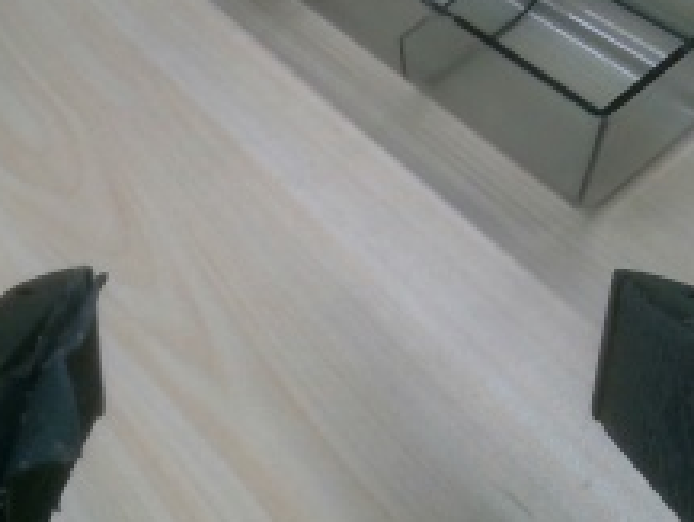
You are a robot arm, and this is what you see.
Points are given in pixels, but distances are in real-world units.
Question: Please give distance of pixel [404, 56] from pixel [289, 209].
Answer: ~5.2 centimetres

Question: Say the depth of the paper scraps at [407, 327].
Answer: I can't find the paper scraps in this picture.

Question: Where in the image do you see the box, and how far from the camera (in centimeters)?
Answer: [570, 8], 21.3 centimetres

